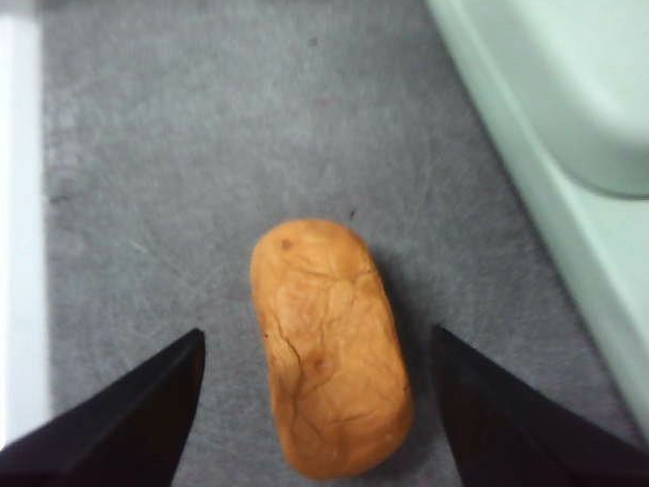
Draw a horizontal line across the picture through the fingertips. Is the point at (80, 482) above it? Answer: No.
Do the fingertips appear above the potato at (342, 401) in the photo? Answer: Yes.
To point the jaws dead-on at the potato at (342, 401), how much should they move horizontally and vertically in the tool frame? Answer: Right by 0.007 metres; down by 0.031 metres.
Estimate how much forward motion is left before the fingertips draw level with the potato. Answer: 0.015 metres.
